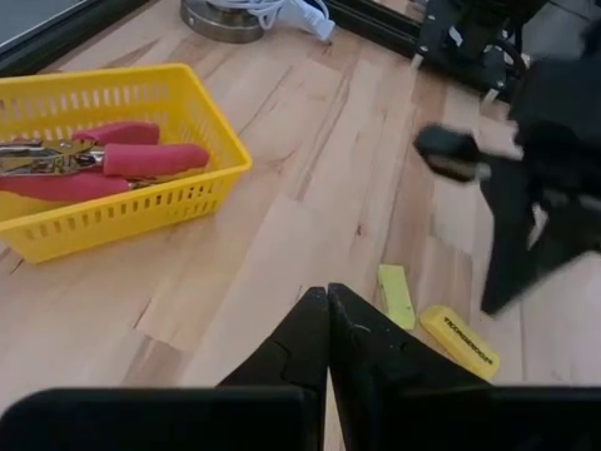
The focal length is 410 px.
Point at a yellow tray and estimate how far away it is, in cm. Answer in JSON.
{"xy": [1, 110], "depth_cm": 25.7}
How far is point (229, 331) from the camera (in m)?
0.256
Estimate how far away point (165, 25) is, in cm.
43.2
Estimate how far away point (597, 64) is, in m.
0.180
